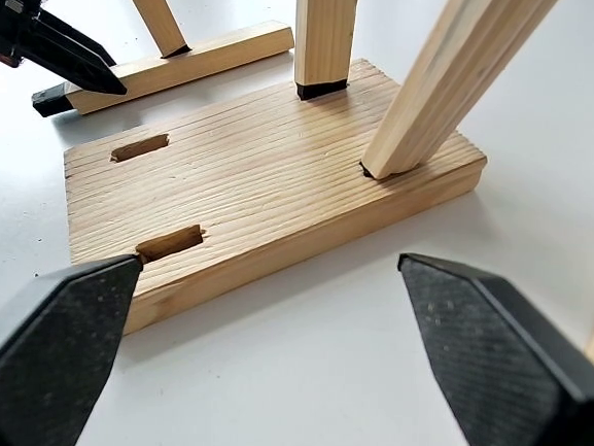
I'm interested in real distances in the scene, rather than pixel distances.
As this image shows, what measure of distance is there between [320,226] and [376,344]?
0.063m

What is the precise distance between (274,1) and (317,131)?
0.271 meters

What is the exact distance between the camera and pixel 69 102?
27.1 cm

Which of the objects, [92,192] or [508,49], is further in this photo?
[92,192]

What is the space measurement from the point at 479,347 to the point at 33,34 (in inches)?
13.12

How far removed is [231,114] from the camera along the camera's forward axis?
221 mm

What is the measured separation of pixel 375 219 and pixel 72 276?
14.6cm

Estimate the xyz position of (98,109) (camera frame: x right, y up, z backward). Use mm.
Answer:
(-177, 101, -280)

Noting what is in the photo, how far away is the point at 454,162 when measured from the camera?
0.181 metres

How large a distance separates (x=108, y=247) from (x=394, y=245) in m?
0.155

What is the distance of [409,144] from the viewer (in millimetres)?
158

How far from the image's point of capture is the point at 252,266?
16.0 cm

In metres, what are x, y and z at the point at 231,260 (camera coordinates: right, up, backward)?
(-0.033, -0.018, -0.152)

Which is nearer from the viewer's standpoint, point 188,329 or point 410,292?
point 410,292

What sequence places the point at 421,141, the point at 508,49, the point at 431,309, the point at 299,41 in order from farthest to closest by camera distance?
1. the point at 299,41
2. the point at 421,141
3. the point at 508,49
4. the point at 431,309

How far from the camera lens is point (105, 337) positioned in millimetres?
74

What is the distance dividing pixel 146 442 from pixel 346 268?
12.4 centimetres

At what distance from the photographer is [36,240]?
0.646ft

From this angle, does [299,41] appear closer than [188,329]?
No

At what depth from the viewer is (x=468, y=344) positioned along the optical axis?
0.065 m

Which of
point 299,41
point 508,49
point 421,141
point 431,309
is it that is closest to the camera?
point 431,309

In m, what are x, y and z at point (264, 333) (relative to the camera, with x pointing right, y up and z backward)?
(-0.016, -0.055, -0.152)

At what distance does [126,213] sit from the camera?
0.172m
